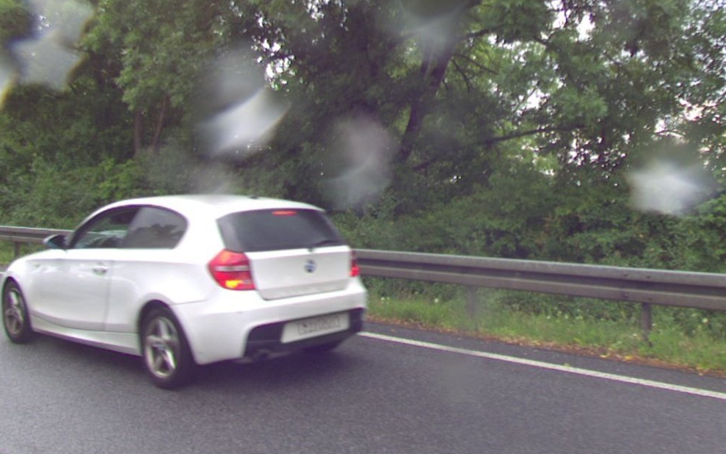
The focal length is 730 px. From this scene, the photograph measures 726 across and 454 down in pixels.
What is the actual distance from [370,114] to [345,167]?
3.49 feet

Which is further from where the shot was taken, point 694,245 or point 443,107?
point 443,107

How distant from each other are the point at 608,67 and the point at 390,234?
573cm

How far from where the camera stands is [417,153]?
44.0 ft

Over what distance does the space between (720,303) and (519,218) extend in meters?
4.80

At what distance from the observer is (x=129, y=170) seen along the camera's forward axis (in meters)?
21.6

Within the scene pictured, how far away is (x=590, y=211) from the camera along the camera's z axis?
9686 millimetres

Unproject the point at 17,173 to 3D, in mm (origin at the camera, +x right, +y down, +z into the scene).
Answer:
(-10225, -1574, 22366)

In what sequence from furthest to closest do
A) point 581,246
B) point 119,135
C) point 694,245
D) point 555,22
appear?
point 119,135 > point 581,246 > point 555,22 > point 694,245

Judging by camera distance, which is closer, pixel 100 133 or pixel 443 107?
pixel 443 107

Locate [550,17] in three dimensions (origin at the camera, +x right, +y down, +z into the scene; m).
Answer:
(2.51, -2.71, 9.50)

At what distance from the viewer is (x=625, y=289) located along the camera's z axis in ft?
21.7

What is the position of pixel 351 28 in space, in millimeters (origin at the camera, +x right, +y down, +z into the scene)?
(-172, -3362, 12589)

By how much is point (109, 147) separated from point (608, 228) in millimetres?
16541

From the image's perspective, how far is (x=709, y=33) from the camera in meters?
10.4

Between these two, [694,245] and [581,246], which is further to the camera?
[581,246]

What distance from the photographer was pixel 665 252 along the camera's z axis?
8400 millimetres

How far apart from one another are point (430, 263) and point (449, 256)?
0.66ft

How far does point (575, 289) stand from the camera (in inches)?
272

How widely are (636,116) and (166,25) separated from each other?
9.73m

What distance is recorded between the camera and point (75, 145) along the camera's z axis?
23330 millimetres

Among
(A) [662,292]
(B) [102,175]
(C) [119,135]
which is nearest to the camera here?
(A) [662,292]

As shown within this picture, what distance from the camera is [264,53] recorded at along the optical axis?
14070 mm
